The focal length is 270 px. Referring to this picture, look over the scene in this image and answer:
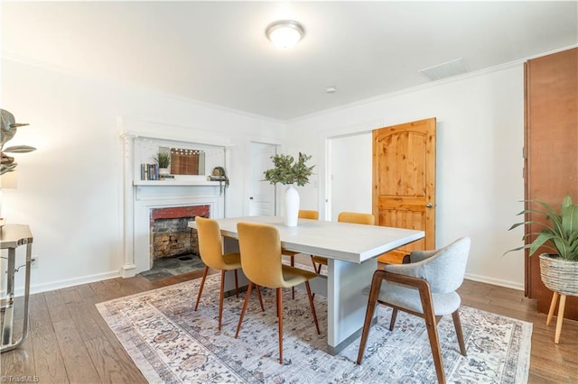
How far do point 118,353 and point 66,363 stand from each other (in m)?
0.29

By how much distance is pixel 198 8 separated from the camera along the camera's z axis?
2.04m

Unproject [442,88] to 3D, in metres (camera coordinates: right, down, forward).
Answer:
(1.94, -1.31, 3.45)

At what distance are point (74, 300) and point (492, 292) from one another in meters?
4.29

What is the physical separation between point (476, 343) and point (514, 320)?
64 cm

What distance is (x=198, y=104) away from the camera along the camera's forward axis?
13.8ft

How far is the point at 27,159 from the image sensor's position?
9.41ft

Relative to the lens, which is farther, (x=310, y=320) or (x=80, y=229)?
(x=80, y=229)

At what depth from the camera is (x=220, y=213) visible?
4.56 metres

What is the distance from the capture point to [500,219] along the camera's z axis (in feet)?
10.0

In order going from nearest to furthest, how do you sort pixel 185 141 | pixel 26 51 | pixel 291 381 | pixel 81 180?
pixel 291 381 < pixel 26 51 < pixel 81 180 < pixel 185 141

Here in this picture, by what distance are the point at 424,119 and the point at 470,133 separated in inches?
22.2

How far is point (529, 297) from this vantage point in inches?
97.5

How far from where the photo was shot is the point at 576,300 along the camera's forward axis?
225 cm

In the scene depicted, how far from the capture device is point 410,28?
2295mm

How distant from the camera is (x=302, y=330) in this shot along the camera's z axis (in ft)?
6.98

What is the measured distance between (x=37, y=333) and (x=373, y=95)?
4446mm

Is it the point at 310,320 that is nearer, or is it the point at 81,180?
the point at 310,320

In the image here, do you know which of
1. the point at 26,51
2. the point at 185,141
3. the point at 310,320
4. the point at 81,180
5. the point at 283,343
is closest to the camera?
the point at 283,343

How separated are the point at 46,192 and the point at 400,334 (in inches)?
148

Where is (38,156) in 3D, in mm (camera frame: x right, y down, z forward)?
(-2690, -383, 2920)

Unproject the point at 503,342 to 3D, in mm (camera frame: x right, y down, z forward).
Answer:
(1525, 1069, 1935)

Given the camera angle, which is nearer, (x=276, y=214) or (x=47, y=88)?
(x=47, y=88)
